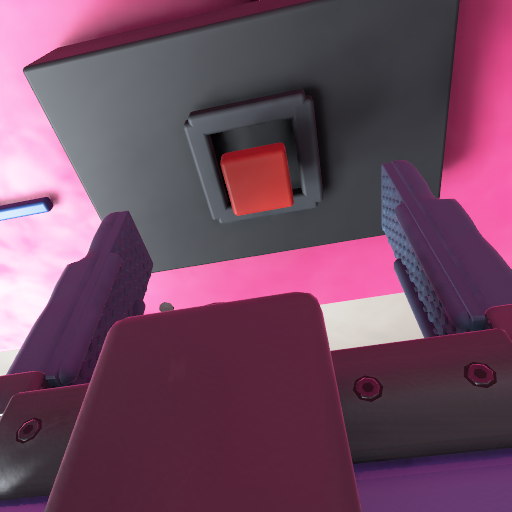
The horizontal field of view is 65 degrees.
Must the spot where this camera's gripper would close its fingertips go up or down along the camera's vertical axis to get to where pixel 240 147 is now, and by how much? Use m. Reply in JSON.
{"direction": "up", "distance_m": 0.037}

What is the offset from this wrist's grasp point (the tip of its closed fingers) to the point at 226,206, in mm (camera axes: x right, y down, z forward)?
(-16, -10, 45)

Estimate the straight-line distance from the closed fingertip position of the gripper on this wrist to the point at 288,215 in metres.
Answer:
0.061

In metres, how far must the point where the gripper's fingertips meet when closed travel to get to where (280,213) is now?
0.050

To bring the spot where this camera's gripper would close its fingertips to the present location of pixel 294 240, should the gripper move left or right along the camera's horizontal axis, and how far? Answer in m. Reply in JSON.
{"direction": "right", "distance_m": 0.021}

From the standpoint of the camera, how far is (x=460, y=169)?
0.244 meters

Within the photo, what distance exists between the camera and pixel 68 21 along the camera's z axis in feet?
0.632

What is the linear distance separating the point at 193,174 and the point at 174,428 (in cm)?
16.9

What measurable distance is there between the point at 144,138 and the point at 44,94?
4.5 centimetres

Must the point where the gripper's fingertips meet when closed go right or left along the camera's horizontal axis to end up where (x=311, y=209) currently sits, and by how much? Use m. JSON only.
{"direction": "right", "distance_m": 0.029}

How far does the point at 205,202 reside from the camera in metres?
0.210

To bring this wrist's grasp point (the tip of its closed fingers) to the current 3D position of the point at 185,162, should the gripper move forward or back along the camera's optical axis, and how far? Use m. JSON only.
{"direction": "forward", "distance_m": 0.038}

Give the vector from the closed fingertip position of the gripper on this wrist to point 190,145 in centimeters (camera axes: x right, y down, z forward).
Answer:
(-3.0, -3.5, 2.5)

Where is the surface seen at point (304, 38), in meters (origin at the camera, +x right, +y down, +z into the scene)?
(0.020, -0.088, 0.163)

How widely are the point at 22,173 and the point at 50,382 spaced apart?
0.189m

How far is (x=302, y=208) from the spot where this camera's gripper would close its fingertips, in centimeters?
5.2

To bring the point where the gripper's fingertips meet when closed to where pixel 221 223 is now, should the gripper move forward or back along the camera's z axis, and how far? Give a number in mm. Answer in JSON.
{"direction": "forward", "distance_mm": 52}

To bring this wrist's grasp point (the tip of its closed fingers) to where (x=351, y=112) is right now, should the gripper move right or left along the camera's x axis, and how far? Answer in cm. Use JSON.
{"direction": "right", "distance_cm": 4.3}

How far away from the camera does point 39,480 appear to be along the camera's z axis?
2.57 inches

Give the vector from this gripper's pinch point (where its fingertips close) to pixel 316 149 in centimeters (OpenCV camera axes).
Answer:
(2.7, -3.4, 2.7)
